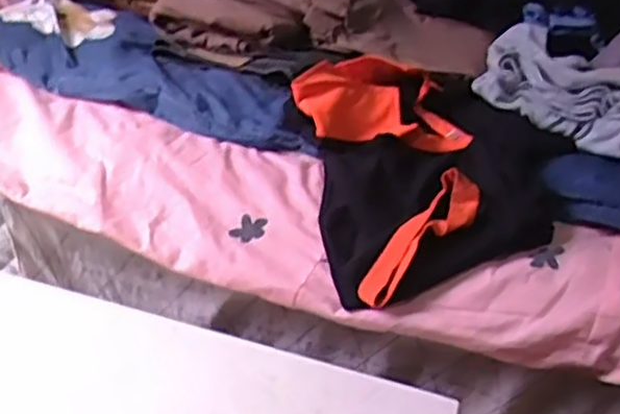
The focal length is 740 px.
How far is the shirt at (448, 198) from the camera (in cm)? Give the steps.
Opposite edges: (319, 149), (573, 149)
True size ≈ 26.7 cm
Size in pixels = 573 − 319 = 254 px
Depth = focal length × true size ÷ size in pixels = 740 × 26.7 ÷ 254 = 77.8 cm
